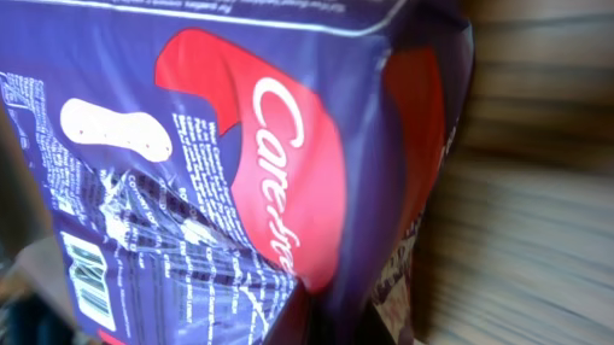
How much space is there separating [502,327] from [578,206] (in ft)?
0.155

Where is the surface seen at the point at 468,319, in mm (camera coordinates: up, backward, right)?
(-45, -120, 50)

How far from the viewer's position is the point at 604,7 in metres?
0.067

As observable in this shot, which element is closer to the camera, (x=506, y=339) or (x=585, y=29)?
(x=585, y=29)

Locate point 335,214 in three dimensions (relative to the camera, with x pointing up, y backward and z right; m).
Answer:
(-0.008, -0.079, 0.006)

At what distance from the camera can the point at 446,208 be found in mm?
107

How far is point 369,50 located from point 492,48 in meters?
0.036

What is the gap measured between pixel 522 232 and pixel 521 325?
0.031 m

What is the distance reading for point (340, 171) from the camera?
2.97 inches

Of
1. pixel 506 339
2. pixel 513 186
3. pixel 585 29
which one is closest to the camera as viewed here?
pixel 585 29

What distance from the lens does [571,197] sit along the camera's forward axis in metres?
0.085

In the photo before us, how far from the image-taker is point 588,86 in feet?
0.243

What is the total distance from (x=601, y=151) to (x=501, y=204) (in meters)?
0.026

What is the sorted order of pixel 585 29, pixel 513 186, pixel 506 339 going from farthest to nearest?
pixel 506 339 → pixel 513 186 → pixel 585 29

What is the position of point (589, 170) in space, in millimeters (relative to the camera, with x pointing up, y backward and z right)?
(0, -81, 61)

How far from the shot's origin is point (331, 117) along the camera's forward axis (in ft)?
0.237

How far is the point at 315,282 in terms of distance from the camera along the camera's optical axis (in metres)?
0.081

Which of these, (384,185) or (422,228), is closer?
(384,185)

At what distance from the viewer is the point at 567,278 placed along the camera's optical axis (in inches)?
3.71

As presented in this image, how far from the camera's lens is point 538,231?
94 millimetres

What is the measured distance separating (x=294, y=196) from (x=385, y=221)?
0.066 feet

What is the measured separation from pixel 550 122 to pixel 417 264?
61mm

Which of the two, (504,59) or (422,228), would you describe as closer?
(504,59)
